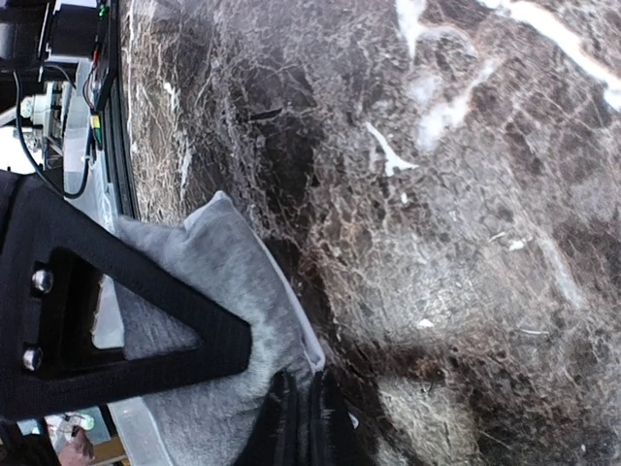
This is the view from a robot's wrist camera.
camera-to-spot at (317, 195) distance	9.6cm
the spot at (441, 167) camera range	6.9cm
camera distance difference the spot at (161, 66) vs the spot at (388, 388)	9.3cm
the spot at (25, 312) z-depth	6.1cm
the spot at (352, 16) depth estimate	8.0cm
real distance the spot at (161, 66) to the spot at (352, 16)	14.5cm
